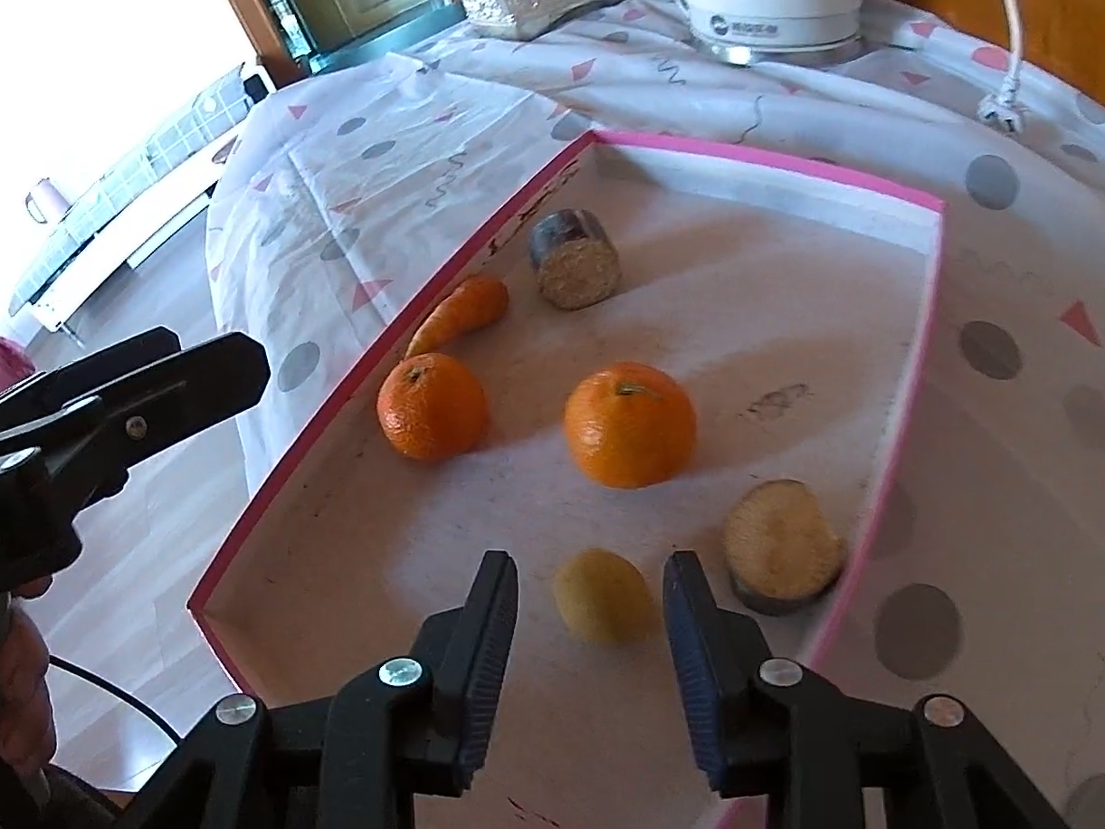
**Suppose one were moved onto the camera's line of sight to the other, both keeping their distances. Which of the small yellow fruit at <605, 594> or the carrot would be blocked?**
The carrot

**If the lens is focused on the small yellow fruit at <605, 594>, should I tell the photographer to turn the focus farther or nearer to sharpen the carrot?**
Farther

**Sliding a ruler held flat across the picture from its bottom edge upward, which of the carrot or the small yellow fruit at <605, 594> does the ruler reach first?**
The small yellow fruit

